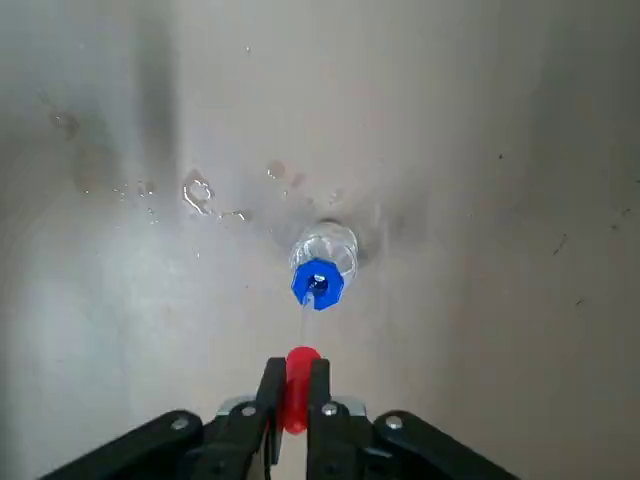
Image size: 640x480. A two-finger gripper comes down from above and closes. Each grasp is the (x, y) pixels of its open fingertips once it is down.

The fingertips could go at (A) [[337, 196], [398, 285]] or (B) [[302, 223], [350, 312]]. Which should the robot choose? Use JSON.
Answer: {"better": "B", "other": "misses"}

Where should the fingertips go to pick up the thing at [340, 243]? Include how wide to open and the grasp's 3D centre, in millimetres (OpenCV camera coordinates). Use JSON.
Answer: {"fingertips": [[286, 251], [365, 279]], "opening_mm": 63, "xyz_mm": [4, 18, 292]}

